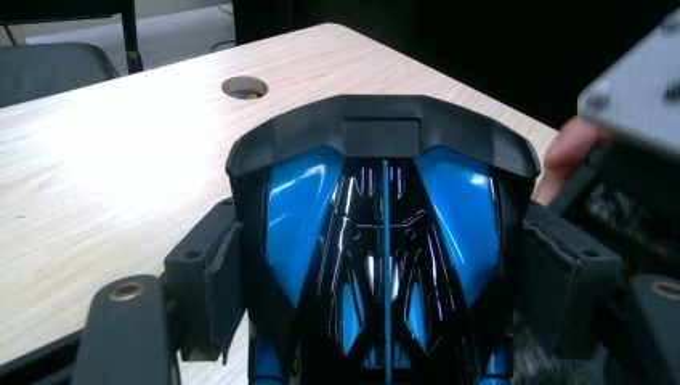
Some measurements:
I want to know how far pixel (472, 312) is from the camera.
A. 10.7 centimetres
B. 7.1 centimetres
C. 16.3 centimetres

B

From this vantage point, how far off is pixel (289, 324)?
A. 7.5 centimetres
B. 3.7 centimetres

A

Between pixel (72, 109) and pixel (48, 222), which is further from where the shot was taken?
A. pixel (48, 222)
B. pixel (72, 109)

B

What's the depth to pixel (199, 69)?
A. 63.2 centimetres
B. 39.2 centimetres

B

For this image, is pixel (316, 334) less than 10 centimetres away from the camera?
A. Yes
B. No

A

how far away is pixel (437, 360) from the camera in this shot
A. 11.7 centimetres
B. 7.0 centimetres

B

